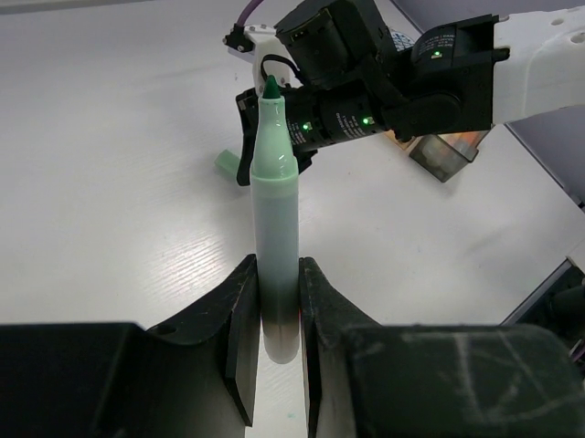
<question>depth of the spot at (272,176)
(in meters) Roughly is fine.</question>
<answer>0.10 meters.</answer>
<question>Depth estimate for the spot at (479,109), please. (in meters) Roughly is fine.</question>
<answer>Estimated at 0.26 meters.</answer>
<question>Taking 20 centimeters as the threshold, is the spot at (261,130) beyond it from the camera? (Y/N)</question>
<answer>N</answer>
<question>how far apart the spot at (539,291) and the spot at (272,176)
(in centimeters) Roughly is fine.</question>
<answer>roughly 57 centimeters</answer>
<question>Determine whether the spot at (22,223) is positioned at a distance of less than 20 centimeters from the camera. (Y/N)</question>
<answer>N</answer>
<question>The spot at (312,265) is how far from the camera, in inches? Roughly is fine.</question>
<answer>Estimated at 5 inches.</answer>
